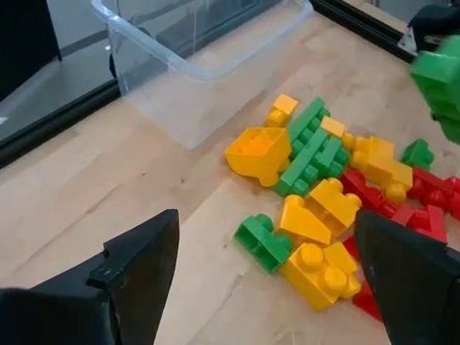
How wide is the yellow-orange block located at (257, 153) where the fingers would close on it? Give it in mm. 77 mm
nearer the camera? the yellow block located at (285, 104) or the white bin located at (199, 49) The yellow block
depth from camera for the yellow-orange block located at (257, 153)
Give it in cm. 39.5 cm
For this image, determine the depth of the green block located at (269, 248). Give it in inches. 13.5 in
